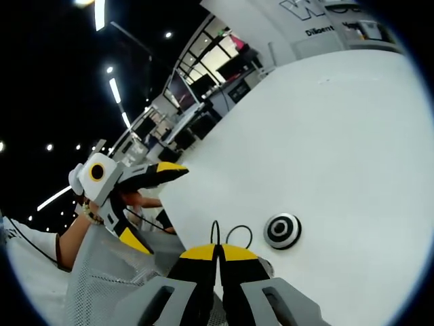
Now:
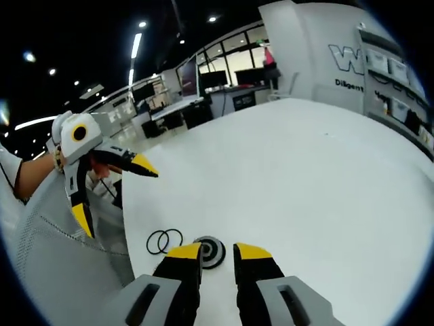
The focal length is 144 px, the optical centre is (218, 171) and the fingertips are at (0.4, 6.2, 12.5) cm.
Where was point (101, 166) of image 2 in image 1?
[133, 196]
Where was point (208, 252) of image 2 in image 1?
[285, 230]
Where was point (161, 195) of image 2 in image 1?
[208, 201]
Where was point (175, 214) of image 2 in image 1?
[231, 212]
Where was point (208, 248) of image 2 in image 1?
[283, 227]
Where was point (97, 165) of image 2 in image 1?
[129, 198]
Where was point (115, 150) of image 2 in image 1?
[137, 172]
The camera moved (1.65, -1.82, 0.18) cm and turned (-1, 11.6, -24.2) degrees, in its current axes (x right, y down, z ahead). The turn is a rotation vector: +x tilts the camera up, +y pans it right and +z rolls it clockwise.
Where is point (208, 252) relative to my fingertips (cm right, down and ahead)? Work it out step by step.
Same point in image 1: (285, 230)
Lens distortion: too large to triangulate
Depth by eye ≈ 14.8 cm
Right of the camera ≈ -1.2 cm
Down from the camera ≈ 9.4 cm
Offset = (right, down, depth) - fingertips = (-1.2, 9.4, 14.8) - (0.4, 6.2, 12.5) = (-1.6, 3.2, 2.3) cm
Between the fingers? no
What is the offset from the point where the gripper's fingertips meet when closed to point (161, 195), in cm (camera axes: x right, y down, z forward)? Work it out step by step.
Same point in image 1: (208, 201)
Lens distortion: small
Without the rotation = (208, 201) rotated by (1, -11.6, 24.2) degrees = (167, 186)
Disparity in y = 186 - 195 = -9 px, too small to triangulate
Depth by eye ≈ 28.4 cm
Right of the camera ≈ -12.1 cm
Down from the camera ≈ 5.0 cm
Offset = (right, down, depth) - fingertips = (-12.1, 5.0, 28.4) - (0.4, 6.2, 12.5) = (-12.5, -1.2, 15.9) cm
Between the fingers? no
